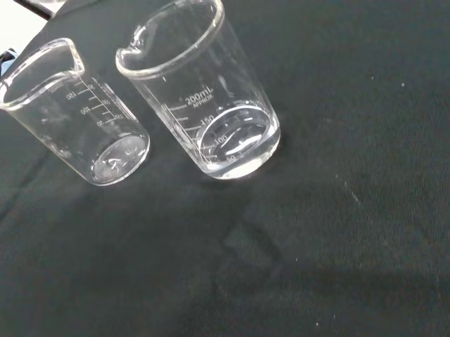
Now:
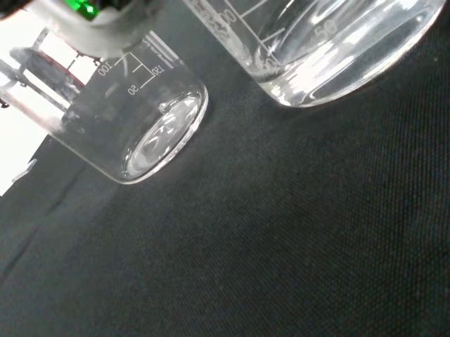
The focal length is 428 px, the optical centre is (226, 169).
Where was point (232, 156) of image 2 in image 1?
[165, 189]
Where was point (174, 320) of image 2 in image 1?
[139, 262]
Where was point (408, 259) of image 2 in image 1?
[225, 250]
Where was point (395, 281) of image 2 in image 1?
[220, 256]
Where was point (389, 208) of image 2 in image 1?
[223, 232]
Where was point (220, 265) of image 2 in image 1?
[160, 242]
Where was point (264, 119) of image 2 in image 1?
[183, 173]
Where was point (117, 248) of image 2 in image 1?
[97, 224]
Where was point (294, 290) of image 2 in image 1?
[189, 256]
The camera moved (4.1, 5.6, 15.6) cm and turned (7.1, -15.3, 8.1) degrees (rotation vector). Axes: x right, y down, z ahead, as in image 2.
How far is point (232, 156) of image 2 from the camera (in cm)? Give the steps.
Same point in image 1: (165, 189)
Lens distortion: small
Corrected for the turn = (165, 189) rotated by (-7.1, 15.3, -8.1) degrees = (287, 243)
Shift in y = 243 - 156 = 87 px
Pixels from centre = 243 - 169 = 74 px
Depth = (focal length * move down - pixels from centre * move ahead) / shift = (428 * 5.6 - 74 * 15.6) / 87 = (2396.8 - 1154.4) / 87 = 1242.4 / 87 = 14.3 cm
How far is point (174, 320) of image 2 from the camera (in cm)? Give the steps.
Same point in image 1: (139, 262)
Lens distortion: small
Corrected for the turn = (139, 262) rotated by (-7.1, 15.3, -8.1) degrees = (271, 321)
Shift in x = 271 - 174 = 97 px
Pixels from centre = 271 - 226 = 45 px
Depth = (focal length * move right - pixels from centre * move ahead) / shift = (428 * 4.1 - 45 * 15.6) / 97 = (1754.8 - 702) / 97 = 1052.8 / 97 = 10.9 cm
